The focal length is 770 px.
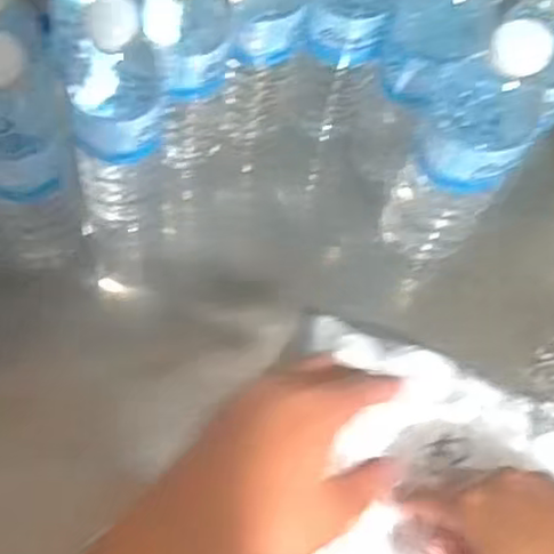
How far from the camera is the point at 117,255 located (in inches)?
24.76

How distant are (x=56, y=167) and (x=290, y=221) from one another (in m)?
0.296

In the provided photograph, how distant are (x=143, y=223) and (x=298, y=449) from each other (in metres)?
0.359

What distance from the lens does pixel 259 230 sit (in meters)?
0.745

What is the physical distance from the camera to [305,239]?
0.754 m

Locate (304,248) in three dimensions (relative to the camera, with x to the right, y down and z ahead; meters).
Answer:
(0.022, -0.026, 0.757)

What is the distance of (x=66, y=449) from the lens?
58.5cm

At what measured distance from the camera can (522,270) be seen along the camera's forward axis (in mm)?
680

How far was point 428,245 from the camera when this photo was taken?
0.625 meters

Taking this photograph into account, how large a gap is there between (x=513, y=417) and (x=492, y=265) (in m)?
0.175

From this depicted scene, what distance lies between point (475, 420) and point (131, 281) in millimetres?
288

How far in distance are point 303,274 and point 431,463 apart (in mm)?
281

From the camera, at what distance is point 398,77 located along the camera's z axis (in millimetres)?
557

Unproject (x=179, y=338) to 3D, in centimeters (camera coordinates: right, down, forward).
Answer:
(-8.0, 5.1, 62.0)

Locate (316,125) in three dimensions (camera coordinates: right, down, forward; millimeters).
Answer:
(29, -126, 674)

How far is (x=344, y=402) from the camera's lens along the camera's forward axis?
0.353 metres

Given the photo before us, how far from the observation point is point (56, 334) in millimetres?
594
